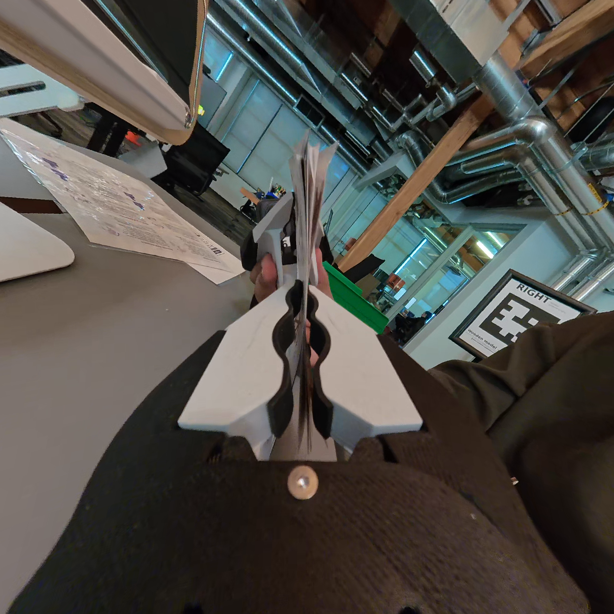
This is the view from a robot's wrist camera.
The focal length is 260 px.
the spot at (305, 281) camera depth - 12 centimeters.
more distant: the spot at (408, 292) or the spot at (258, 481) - The spot at (408, 292).
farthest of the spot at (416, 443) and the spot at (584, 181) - The spot at (584, 181).
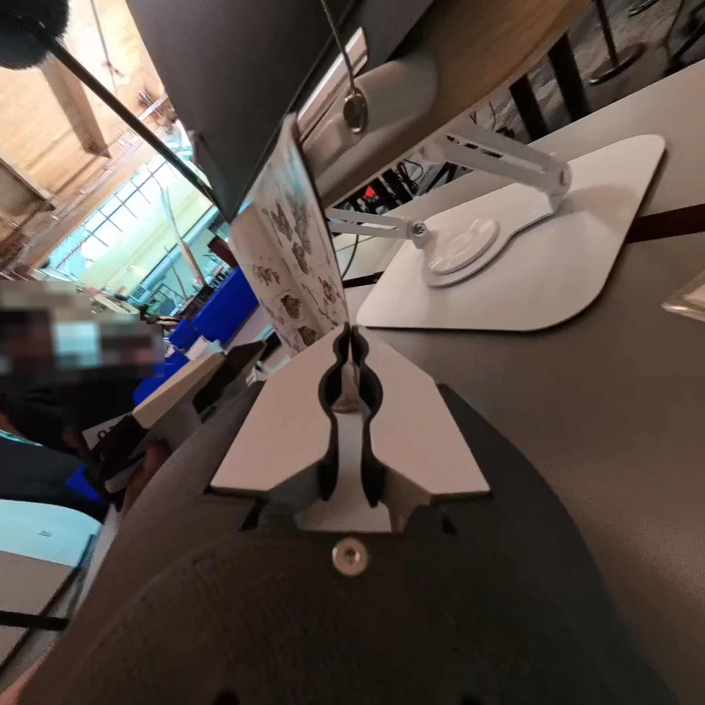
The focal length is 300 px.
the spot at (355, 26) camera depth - 9 centimeters.
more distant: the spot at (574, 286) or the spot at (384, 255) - The spot at (384, 255).
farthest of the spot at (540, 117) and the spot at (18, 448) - The spot at (540, 117).
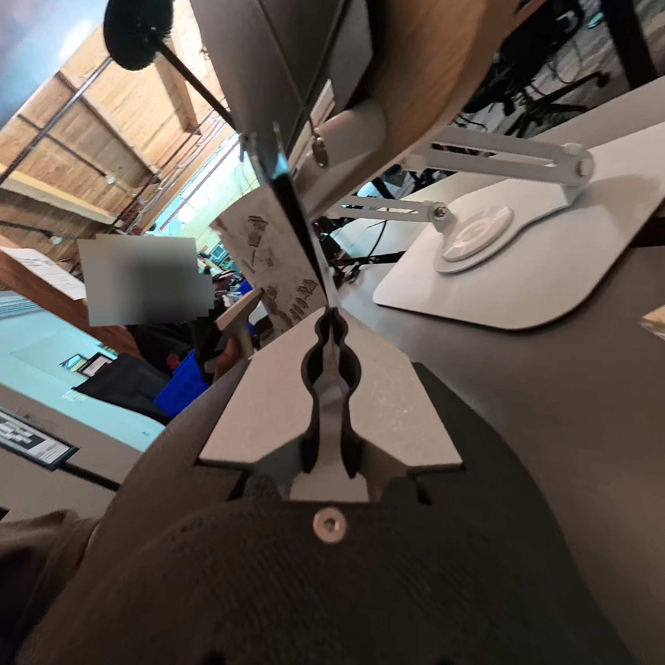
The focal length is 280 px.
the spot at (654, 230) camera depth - 14 centimeters.
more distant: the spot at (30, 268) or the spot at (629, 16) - The spot at (30, 268).
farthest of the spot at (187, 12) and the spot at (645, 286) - The spot at (187, 12).
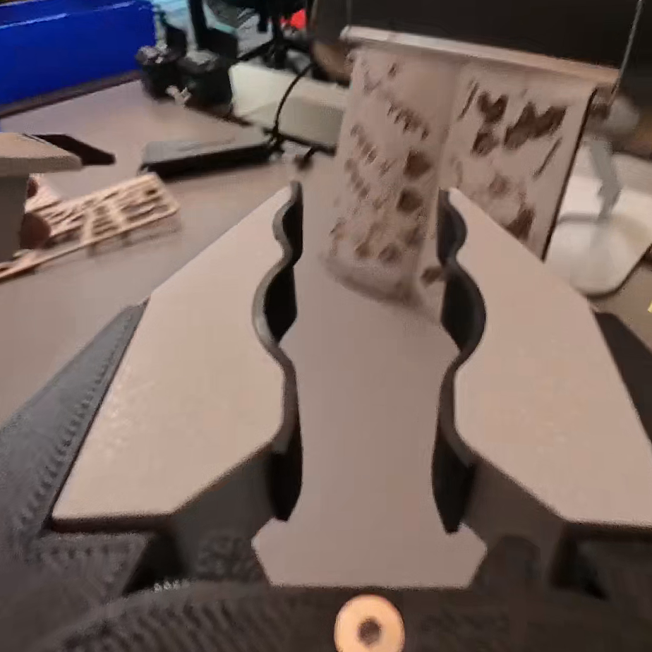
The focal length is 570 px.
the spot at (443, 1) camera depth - 35 centimeters.
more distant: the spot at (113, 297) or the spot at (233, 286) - The spot at (113, 297).
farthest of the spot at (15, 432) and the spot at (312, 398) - The spot at (312, 398).
